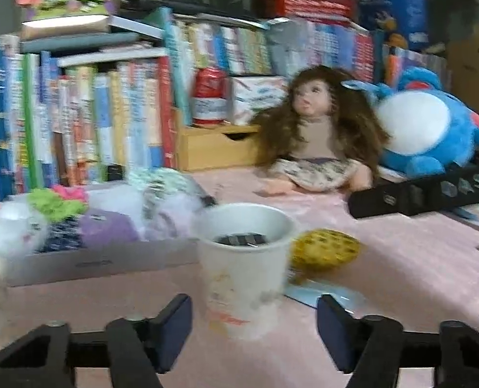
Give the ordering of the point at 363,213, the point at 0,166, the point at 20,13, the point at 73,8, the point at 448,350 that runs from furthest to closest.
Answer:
the point at 20,13 → the point at 73,8 → the point at 0,166 → the point at 363,213 → the point at 448,350

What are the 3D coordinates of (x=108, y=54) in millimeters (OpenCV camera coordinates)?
(-234, -252, 588)

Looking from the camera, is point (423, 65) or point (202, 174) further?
point (423, 65)

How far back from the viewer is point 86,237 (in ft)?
1.152

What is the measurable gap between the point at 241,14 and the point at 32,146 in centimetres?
49.7

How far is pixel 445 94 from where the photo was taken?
546 mm

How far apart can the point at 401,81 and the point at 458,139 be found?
0.195m

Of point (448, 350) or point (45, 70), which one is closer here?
point (448, 350)

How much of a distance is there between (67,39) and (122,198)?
13.90 inches

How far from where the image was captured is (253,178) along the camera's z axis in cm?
66.7

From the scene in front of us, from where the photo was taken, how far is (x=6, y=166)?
54.2cm

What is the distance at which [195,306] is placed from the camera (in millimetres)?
309

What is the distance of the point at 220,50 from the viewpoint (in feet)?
2.346

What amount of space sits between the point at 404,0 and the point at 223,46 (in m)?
0.456

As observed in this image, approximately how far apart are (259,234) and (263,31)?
1.939ft

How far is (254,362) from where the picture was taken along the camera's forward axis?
0.802 ft

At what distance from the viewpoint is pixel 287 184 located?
1.859 ft

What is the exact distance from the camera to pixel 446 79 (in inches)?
32.55

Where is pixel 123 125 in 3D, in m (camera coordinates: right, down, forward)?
(-0.221, -0.132, 0.660)

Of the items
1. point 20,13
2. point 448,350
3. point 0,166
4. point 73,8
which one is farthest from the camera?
point 20,13

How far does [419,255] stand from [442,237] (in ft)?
0.239

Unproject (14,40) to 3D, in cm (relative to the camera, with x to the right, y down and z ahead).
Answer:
(-38.2, -26.4, 48.8)
